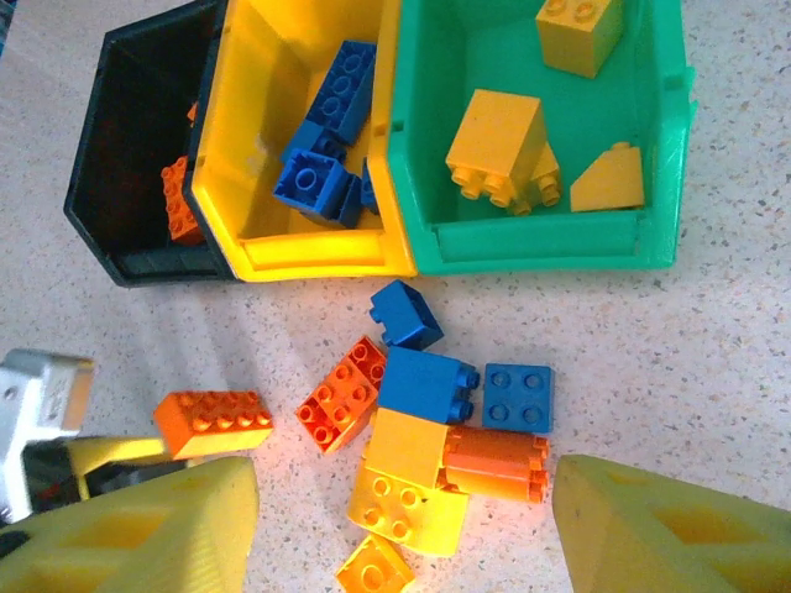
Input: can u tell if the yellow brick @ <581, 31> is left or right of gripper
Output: right
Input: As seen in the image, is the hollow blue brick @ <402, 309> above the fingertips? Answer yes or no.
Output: Yes
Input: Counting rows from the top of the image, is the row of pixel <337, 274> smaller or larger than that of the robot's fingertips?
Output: Smaller
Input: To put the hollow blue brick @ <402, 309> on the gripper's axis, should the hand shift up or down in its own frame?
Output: down
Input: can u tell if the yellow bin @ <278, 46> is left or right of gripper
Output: left
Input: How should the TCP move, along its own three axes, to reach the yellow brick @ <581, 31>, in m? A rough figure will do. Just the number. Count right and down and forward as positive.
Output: [0.09, -0.09, 0.21]
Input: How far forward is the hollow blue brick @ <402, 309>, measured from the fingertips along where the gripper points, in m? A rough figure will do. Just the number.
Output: 0.16
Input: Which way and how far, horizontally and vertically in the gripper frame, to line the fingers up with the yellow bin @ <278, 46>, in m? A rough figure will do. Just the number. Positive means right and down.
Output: [-0.08, -0.08]
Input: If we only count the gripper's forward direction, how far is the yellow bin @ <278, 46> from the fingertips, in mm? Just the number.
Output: 299
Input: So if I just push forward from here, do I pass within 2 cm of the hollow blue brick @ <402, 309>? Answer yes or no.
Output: No
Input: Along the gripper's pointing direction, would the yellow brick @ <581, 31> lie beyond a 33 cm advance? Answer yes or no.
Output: No
